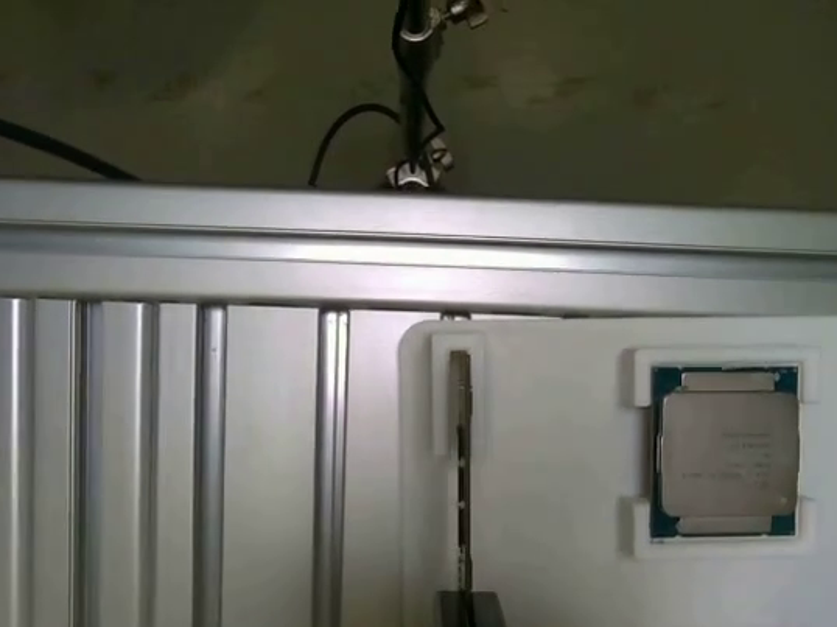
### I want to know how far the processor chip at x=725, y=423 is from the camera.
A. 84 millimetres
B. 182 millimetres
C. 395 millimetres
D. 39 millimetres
B

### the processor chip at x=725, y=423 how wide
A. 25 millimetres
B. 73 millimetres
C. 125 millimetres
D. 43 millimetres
D

